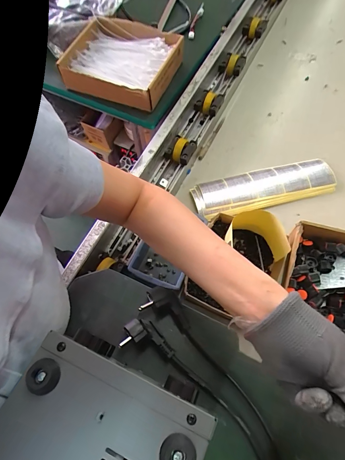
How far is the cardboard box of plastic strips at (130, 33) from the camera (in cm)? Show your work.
Edge pixels: (68, 46), (174, 75)
Real size ~ 23.6 cm
Size in the image = sqrt((174 - 68)**2 + (75 - 46)**2) = 110 px
Focal length ~ 280 px
Distance = focal length * real size / size in the image = 280 * 23.6 / 110 = 60.1 cm
